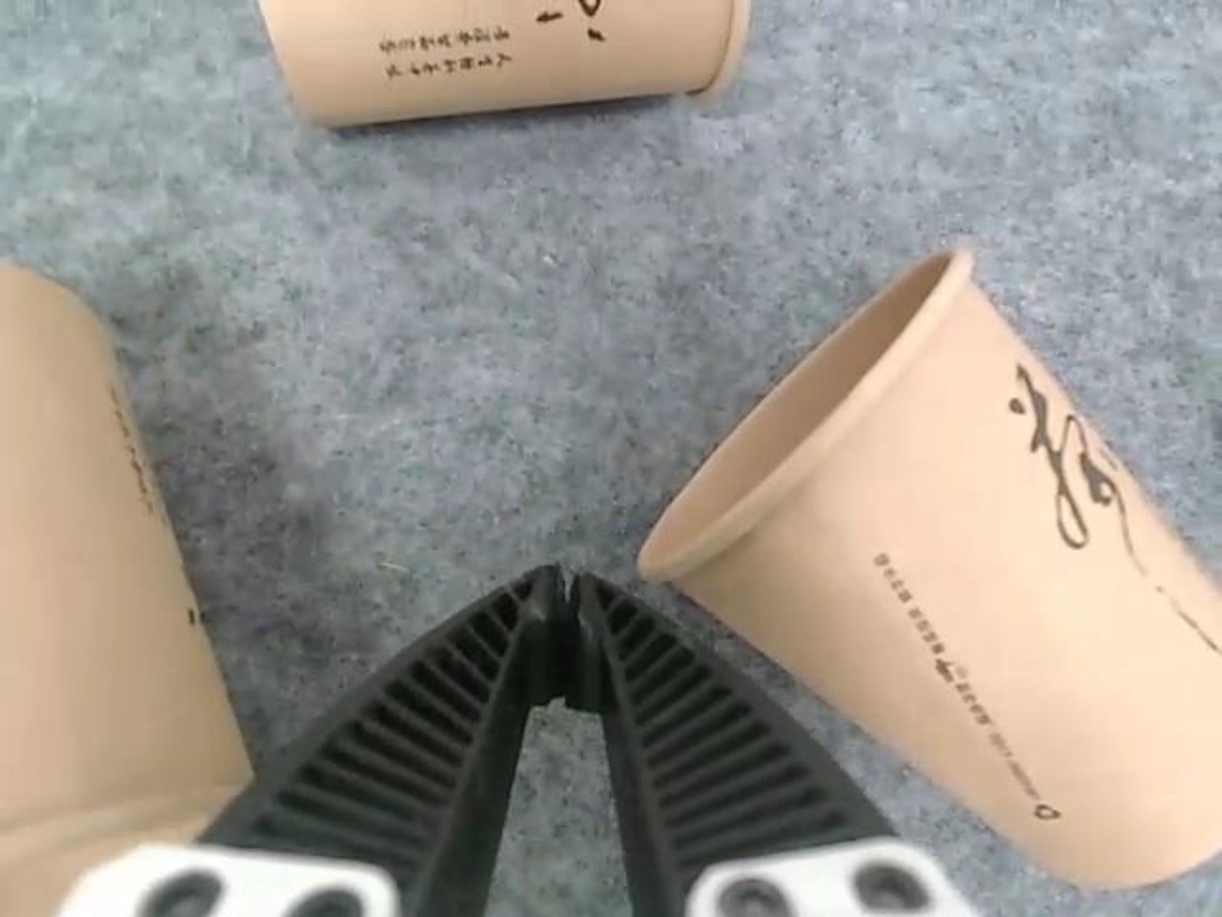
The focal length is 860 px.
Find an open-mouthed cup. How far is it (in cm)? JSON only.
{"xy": [955, 554], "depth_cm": 11.5}
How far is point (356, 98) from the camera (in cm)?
16.5
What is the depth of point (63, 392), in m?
0.117
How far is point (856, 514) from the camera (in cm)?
11.4
